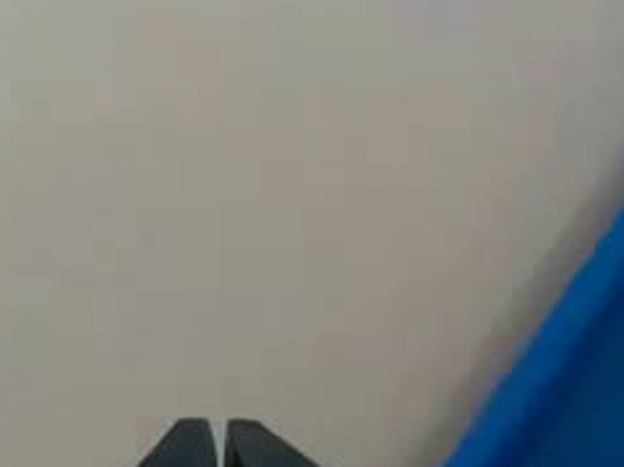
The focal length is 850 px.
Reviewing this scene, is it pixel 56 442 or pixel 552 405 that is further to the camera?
pixel 552 405

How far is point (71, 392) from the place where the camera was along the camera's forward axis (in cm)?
24.2

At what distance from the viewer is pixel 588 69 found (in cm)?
34.1

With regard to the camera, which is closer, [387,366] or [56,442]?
[56,442]

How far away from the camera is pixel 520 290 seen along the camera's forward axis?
295 millimetres

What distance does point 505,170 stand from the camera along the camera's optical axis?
0.313 m

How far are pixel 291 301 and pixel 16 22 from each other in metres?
0.136

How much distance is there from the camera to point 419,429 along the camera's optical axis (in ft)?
0.873

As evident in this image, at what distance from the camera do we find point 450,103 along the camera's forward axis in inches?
12.57

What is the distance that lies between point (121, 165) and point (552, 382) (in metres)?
0.151

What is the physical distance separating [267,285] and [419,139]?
0.259ft

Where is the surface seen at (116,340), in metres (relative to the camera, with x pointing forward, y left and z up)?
(0.252, 0.060, -0.033)

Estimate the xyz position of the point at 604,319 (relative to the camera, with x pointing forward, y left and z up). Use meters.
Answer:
(0.293, -0.091, -0.029)

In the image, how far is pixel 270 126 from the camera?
0.297 metres

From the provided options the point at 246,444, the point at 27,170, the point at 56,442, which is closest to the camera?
the point at 246,444

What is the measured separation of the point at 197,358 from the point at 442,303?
0.083 meters

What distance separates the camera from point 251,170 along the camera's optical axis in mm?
288

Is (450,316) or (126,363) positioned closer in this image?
(126,363)

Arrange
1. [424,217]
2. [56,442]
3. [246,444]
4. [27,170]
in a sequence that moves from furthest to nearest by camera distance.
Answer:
[424,217] > [27,170] > [56,442] > [246,444]

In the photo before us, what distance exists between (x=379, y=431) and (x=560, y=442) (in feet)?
0.185

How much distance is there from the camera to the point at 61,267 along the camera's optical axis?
0.257 m

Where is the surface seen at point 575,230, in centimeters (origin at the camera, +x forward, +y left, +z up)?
(31.0, -8.7, 0.0)

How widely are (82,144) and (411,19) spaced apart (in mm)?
132
